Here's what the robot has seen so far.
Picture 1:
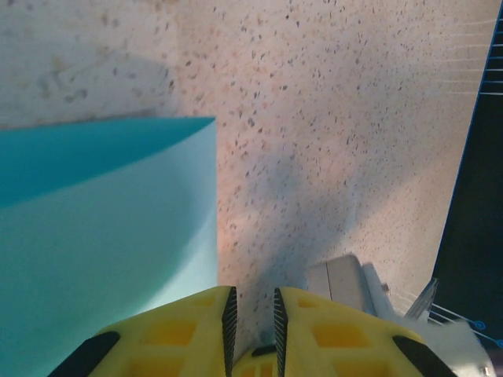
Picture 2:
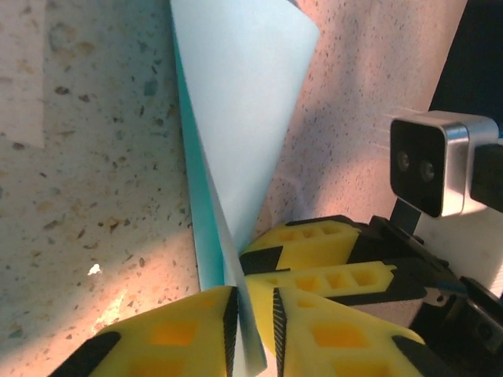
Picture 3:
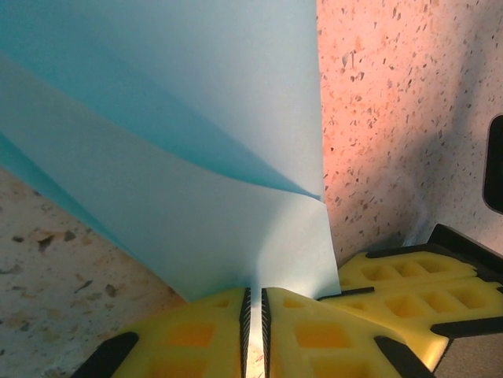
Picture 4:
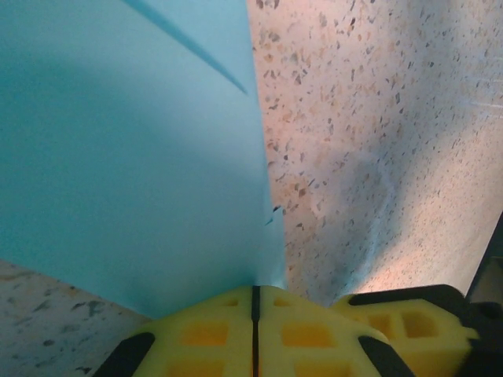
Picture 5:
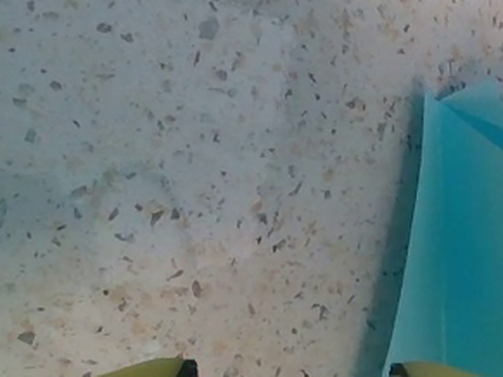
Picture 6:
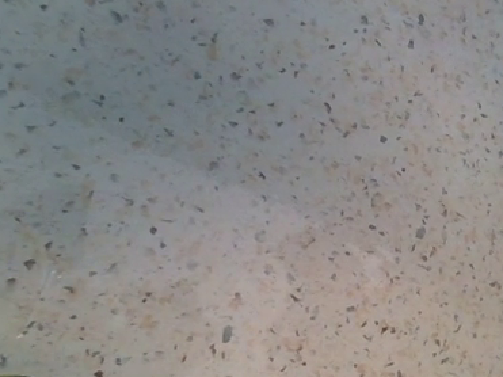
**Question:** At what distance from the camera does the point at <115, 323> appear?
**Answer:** Approximately 15.8 cm.

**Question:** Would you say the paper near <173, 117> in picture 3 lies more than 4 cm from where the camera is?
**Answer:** Yes.

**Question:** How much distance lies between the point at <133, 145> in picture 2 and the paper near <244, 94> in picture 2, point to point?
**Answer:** Approximately 4.9 cm.

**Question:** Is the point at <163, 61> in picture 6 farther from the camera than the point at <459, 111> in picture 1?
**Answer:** No.

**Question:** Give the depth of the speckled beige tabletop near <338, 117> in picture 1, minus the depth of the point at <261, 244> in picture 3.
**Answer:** 11.0 cm.

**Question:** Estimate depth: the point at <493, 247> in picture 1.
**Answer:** Approximately 52.5 cm.

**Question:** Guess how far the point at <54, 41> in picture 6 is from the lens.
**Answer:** Approximately 15.7 cm.

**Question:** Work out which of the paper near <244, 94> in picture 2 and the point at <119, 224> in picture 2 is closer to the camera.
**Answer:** The point at <119, 224> in picture 2.

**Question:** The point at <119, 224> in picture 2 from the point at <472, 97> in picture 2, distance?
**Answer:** Approximately 73.7 cm.

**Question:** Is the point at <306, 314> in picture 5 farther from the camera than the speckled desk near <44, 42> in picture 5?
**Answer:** Yes.

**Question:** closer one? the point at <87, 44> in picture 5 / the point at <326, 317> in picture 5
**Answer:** The point at <87, 44> in picture 5.

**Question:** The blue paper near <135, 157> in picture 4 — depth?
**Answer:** Approximately 5.6 cm.

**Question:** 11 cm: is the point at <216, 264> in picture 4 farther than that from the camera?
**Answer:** No.

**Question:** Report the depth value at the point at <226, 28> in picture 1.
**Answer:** Approximately 12.3 cm.

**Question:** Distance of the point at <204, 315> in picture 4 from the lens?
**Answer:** Approximately 7.1 cm.

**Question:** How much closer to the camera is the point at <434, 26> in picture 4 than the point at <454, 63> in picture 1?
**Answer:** 22.6 cm.

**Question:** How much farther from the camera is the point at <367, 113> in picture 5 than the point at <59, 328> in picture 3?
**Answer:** 10.0 cm.

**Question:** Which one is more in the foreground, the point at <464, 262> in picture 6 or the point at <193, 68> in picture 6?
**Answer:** The point at <193, 68> in picture 6.

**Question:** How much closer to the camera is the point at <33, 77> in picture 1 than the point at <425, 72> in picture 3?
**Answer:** 3.6 cm.

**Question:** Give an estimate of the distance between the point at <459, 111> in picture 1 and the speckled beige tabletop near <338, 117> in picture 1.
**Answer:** Approximately 32.2 cm.

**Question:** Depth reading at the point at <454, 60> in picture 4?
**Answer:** Approximately 14.4 cm.

